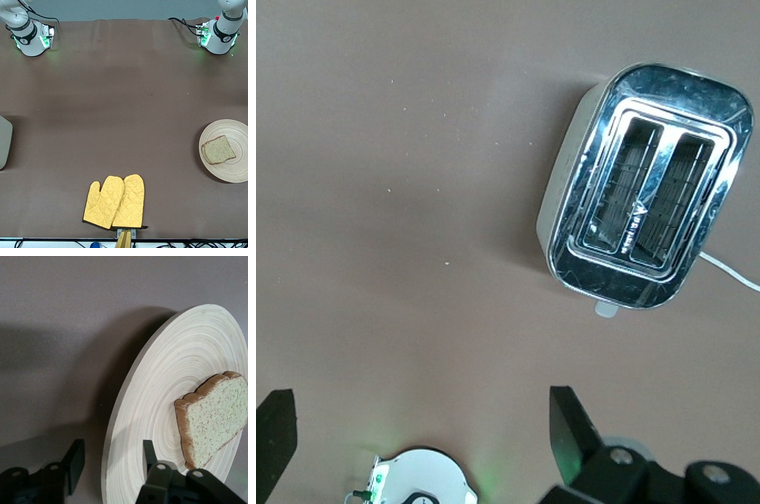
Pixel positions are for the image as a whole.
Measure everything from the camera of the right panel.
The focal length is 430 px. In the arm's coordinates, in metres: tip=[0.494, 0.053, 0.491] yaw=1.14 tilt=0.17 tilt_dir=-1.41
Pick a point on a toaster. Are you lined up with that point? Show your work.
Toaster: at (645, 216)
Spot straight below the gripper: (486, 211)
Error right in the image: about 0.173 m
Error up in the image: about 0.022 m
Image right, in the arm's axes = (cos(yaw), sin(yaw)) = (cos(1.14), sin(1.14)) = (0.418, 0.909)
Image up, in the arm's axes = (-sin(yaw), cos(yaw)) = (-0.909, 0.418)
Move = error right * image right + error up * image up = 0.173 * (0.418, 0.909) + 0.022 * (-0.909, 0.418) = (0.052, 0.166) m
New position = tip + move = (0.494, 0.053) + (0.052, 0.166) = (0.546, 0.219) m
Distance to move = sqrt(0.052^2 + 0.166^2) = 0.174 m
Lined up (within 0.02 m)? 0.174 >= 0.02, so no
